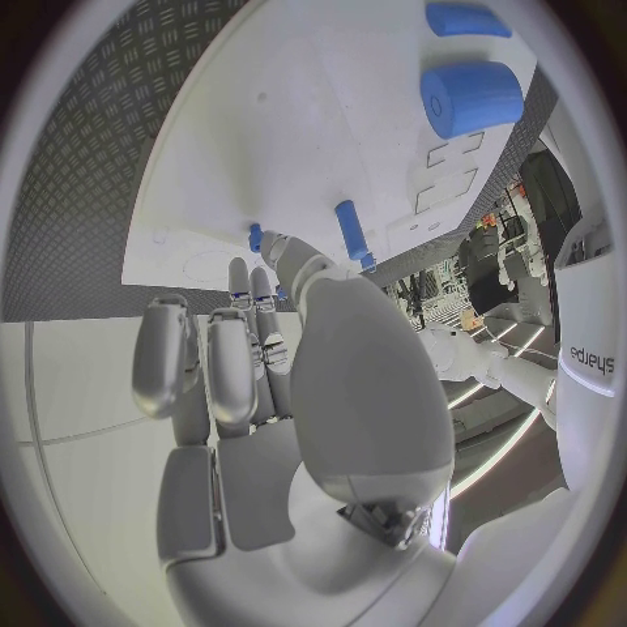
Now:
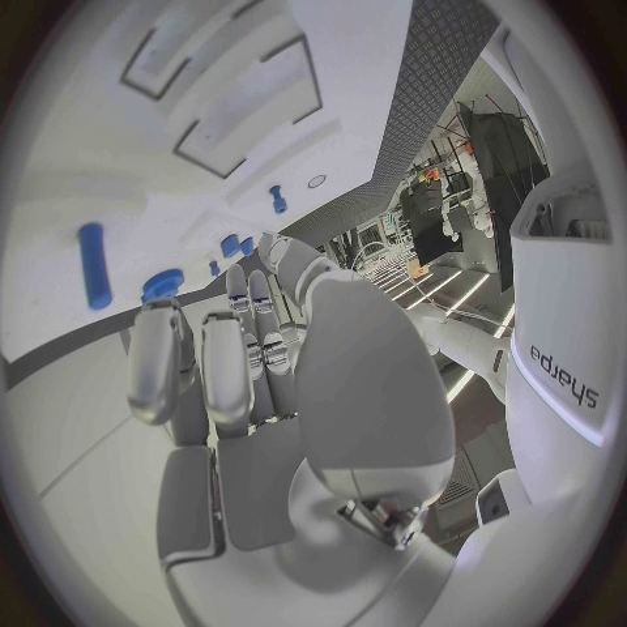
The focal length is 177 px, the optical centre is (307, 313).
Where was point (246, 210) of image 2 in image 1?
[390, 236]
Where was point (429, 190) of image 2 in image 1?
[485, 236]
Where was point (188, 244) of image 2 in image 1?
[343, 249]
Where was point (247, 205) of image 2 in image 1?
[393, 232]
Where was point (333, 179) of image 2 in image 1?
[439, 225]
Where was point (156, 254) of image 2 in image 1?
[322, 247]
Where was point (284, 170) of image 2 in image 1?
[424, 214]
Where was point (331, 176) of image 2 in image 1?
[439, 223]
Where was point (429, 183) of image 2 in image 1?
[485, 229]
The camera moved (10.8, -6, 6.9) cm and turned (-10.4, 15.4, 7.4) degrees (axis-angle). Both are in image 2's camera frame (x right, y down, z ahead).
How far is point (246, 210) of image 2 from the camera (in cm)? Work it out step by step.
In image 1: (390, 236)
Lens distortion: too large to triangulate
Depth by eye ≈ 16.8 cm
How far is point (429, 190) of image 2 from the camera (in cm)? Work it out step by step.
In image 1: (485, 236)
Lens distortion: too large to triangulate
Depth by eye ≈ 128.3 cm
